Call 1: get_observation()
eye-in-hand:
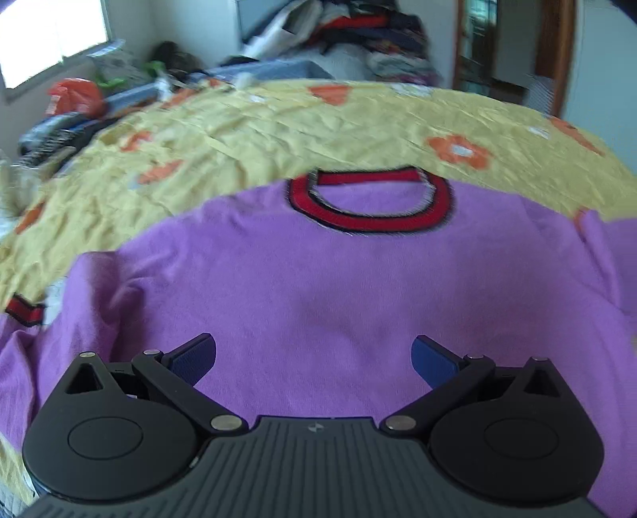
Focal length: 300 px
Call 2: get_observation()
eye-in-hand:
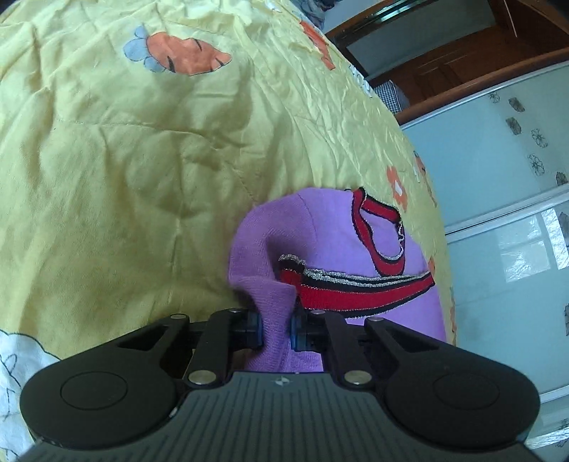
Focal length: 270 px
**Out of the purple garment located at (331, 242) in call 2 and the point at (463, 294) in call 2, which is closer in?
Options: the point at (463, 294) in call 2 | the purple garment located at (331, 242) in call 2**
the purple garment located at (331, 242) in call 2

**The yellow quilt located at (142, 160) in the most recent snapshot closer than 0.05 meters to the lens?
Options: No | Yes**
No

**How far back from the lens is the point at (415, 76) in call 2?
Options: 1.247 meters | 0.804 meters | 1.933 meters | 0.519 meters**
1.933 meters

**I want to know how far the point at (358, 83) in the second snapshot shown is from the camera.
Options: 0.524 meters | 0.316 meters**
0.524 meters

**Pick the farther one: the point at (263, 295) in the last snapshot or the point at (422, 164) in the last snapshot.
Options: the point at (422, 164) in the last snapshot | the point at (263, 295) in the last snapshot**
the point at (422, 164) in the last snapshot

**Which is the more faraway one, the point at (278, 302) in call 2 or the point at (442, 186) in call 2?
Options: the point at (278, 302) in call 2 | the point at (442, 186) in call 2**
the point at (442, 186) in call 2

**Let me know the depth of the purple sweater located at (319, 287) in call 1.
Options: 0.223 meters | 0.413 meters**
0.223 meters

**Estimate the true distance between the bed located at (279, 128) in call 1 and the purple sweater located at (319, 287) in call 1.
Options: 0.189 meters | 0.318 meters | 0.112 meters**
0.318 meters

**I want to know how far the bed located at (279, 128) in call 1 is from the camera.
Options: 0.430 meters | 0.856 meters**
0.430 meters

